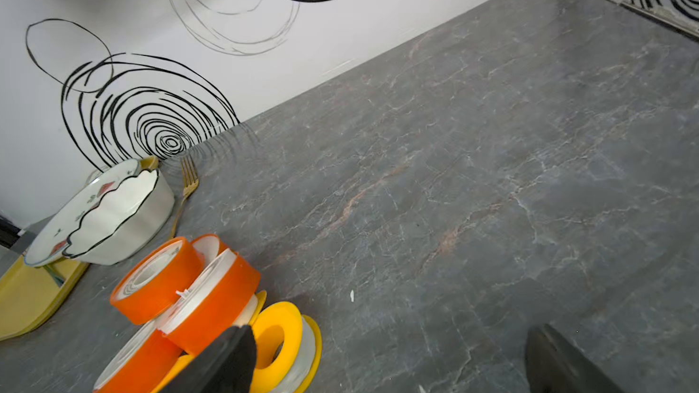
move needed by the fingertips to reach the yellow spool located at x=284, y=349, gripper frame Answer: left 7.2 cm; down 11.5 cm; forward 7.5 cm
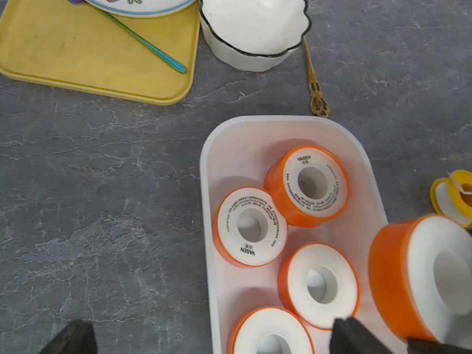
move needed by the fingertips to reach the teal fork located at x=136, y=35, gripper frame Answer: left 9.2 cm; up 4.0 cm; forward 33.7 cm
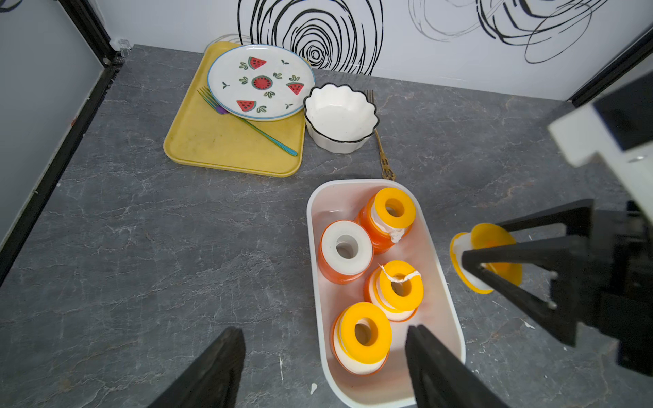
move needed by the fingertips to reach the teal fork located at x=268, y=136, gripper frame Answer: left 10.2 cm; up 0.6 cm; forward 36.1 cm
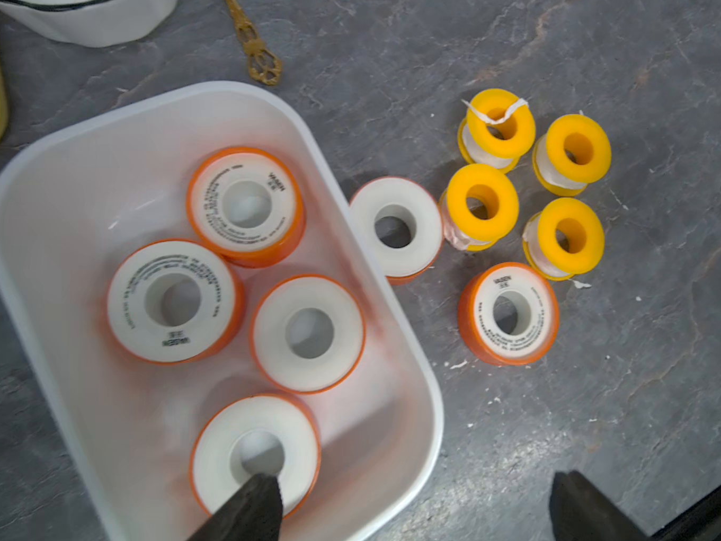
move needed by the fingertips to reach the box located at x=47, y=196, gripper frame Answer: left 19.7 cm; up 4.2 cm; forward 12.9 cm
